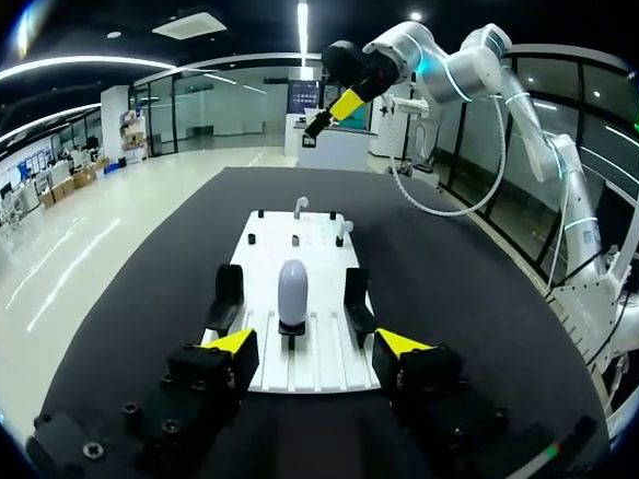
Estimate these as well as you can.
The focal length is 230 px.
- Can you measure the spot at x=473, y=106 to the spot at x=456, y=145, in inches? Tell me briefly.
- The distance from the spot at x=473, y=106 to the spot at x=456, y=145 is 27.4 in.
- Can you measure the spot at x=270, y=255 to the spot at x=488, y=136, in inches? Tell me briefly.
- The distance from the spot at x=270, y=255 to the spot at x=488, y=136 is 125.4 in.
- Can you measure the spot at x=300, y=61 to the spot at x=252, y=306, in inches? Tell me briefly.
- The distance from the spot at x=300, y=61 to the spot at x=252, y=306 is 199.2 in.
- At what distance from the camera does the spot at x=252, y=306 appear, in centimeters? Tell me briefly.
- In camera coordinates, the spot at x=252, y=306 has a depth of 21.3 cm.
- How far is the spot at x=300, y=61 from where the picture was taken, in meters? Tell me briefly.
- The spot at x=300, y=61 appears at a camera distance of 3.659 m.
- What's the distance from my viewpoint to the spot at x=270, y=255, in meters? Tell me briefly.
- In this image, the depth of the spot at x=270, y=255 is roughly 0.290 m.
